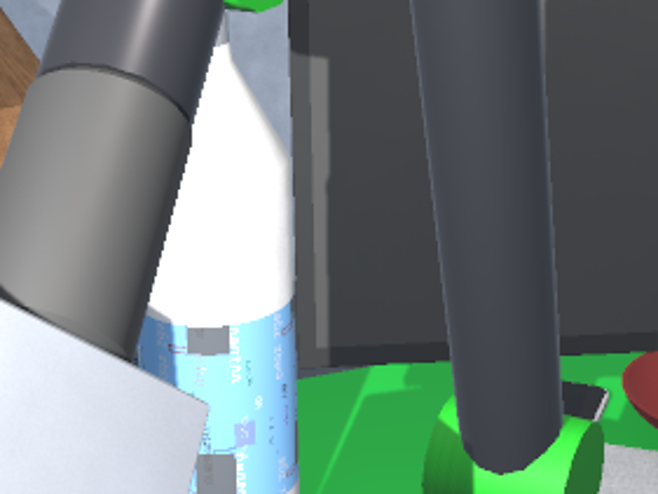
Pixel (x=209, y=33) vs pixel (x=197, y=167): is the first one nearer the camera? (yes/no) yes
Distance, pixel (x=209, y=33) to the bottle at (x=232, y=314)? 38.9 cm
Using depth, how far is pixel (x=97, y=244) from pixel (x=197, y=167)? 39.7 cm
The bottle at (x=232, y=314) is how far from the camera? 77.3 cm
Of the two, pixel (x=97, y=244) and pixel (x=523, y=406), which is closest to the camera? pixel (x=97, y=244)
